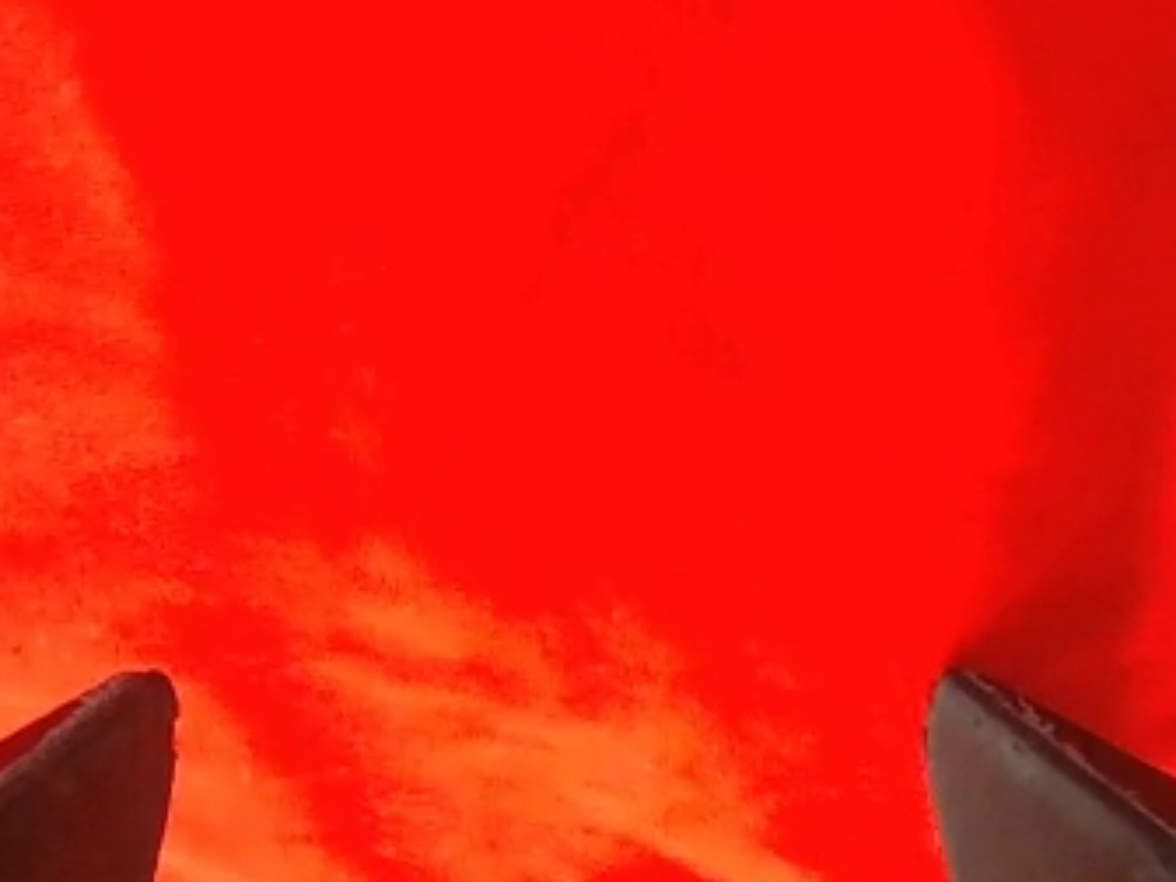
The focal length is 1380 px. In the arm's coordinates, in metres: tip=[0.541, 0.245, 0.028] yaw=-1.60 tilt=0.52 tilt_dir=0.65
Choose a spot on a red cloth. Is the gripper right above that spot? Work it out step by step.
Red cloth: pixel (554, 236)
Spot straight below the gripper: (584, 643)
Gap right in the image: about -0.003 m
Gap up in the image: about 0.048 m
Image right, in the arm's axes = (cos(yaw), sin(yaw)) = (cos(-1.60), sin(-1.60)) = (-0.029, -1.000)
Image up, in the arm's axes = (-sin(yaw), cos(yaw)) = (1.000, -0.029)
Move = gap right * image right + gap up * image up = -0.003 * (-0.029, -1.000) + 0.048 * (1.000, -0.029) = (0.048, 0.002) m
New position = tip + move = (0.541, 0.245) + (0.048, 0.002) = (0.589, 0.247) m
Distance to move = sqrt(0.048^2 + 0.002^2) = 0.048 m
Lined up (within 0.02 m)? 0.048 >= 0.02, so no
